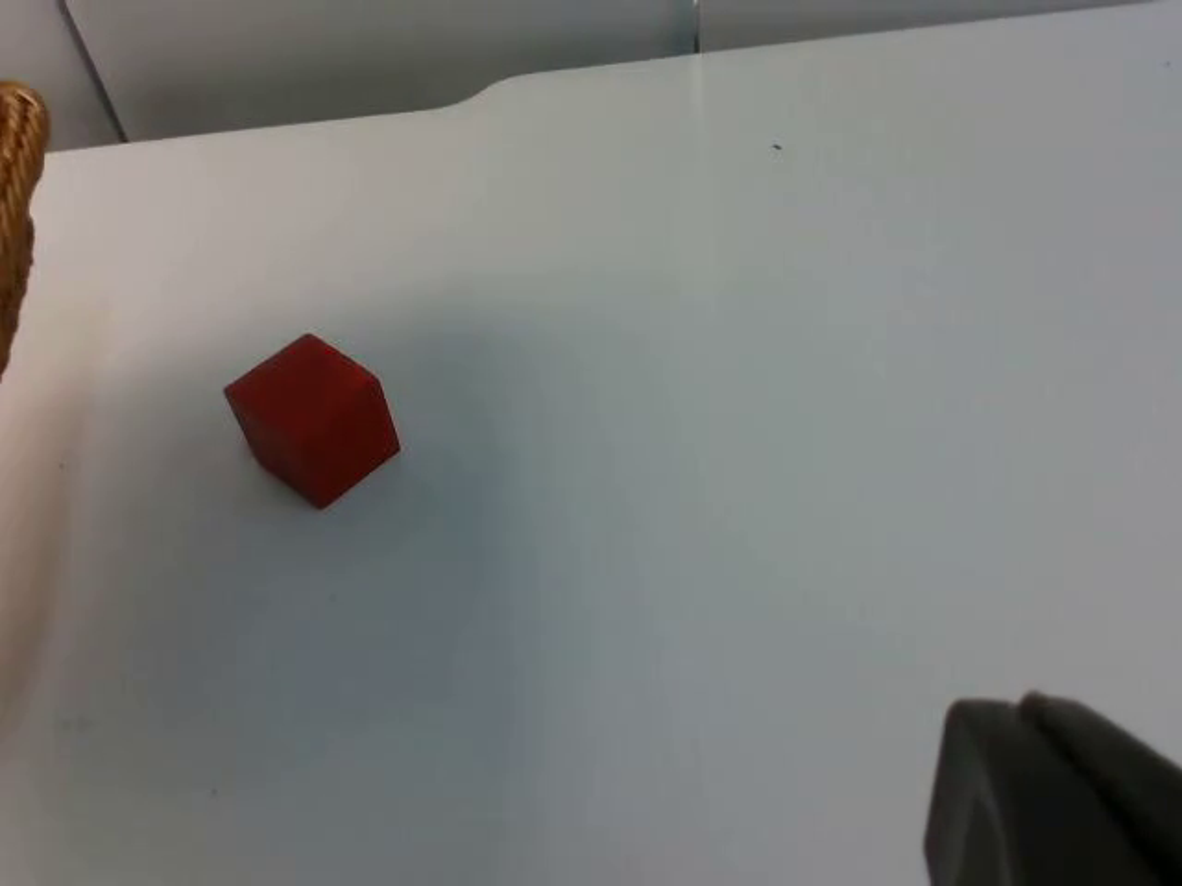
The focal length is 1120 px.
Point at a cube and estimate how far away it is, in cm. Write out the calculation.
Position in the image: (311, 418)
Edge pixels: (272, 356), (360, 480)
Size in pixels = √((360 - 272)² + (480 - 356)²) = 152 px
True size ≈ 6.8 cm
Depth = focal length × true size / size in pixels = 1120 × 6.8 / 152 = 50.1 cm
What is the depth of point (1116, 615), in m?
0.448
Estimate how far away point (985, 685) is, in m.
0.433
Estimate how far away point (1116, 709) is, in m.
0.422
